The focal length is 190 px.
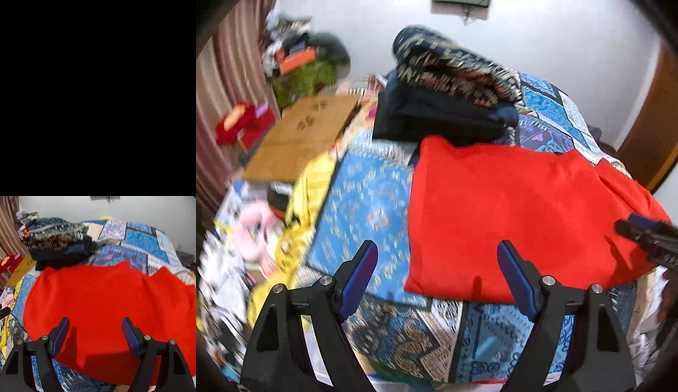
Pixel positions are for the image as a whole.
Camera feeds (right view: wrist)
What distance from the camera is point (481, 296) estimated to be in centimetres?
16.0

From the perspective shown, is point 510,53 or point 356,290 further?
point 510,53

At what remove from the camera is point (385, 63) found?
120.3 cm

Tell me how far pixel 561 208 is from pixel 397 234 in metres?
0.235

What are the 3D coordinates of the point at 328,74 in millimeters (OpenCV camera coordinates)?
(-902, -998, 1101)

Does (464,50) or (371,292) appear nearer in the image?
(371,292)

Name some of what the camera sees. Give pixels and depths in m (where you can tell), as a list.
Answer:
- wooden board [301, 136]: 0.457 m
- large red garment [512, 211]: 0.227 m
- wooden door [654, 126]
- patterned bedspread [365, 205]: 0.243 m

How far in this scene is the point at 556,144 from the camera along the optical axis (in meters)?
0.359

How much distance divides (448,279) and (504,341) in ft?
0.293

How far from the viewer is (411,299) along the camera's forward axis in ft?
0.641

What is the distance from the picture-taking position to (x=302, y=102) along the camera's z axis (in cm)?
59.0

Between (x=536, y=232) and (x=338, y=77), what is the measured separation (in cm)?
185.9

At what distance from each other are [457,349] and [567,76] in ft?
6.083

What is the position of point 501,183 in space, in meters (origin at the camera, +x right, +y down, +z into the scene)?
(0.096, -0.017, 0.260)

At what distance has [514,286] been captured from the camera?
0.082m

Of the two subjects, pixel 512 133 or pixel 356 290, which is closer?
pixel 356 290

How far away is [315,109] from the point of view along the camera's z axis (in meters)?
0.562

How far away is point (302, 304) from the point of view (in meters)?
0.052
